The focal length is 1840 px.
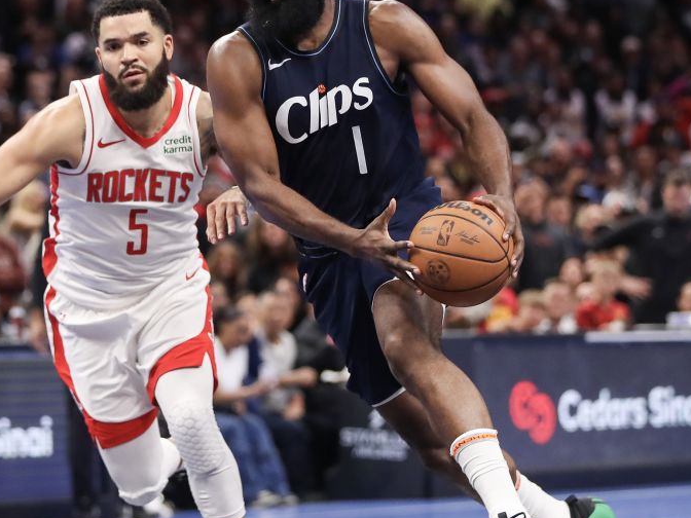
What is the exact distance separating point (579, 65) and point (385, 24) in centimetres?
1512

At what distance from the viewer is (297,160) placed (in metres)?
6.46

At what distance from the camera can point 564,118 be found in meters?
19.9

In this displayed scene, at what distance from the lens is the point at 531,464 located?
13.4 metres

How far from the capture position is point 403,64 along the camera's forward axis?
21.1ft

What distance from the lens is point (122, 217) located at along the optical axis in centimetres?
686

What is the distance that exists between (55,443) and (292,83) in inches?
244

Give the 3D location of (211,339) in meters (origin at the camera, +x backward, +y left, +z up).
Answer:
(-6.88, 0.50, -0.30)

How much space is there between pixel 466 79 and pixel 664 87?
636 inches

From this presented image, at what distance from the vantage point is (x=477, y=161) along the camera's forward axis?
20.7ft

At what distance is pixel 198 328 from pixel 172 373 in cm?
24

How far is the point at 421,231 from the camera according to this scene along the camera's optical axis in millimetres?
6015

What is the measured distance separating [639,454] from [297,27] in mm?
8450

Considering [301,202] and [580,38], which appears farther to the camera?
[580,38]

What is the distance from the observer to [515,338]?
13368 mm

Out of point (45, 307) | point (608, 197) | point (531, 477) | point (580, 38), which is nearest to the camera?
point (45, 307)

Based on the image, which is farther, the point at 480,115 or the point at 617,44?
the point at 617,44

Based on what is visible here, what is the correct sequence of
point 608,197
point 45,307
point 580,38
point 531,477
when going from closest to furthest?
1. point 45,307
2. point 531,477
3. point 608,197
4. point 580,38

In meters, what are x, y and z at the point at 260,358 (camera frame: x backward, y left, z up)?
(-13.67, 0.63, -0.74)

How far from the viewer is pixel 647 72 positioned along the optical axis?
22.2 metres

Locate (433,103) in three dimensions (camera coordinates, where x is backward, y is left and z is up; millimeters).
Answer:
(-6447, -308, 546)

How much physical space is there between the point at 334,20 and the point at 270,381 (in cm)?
729
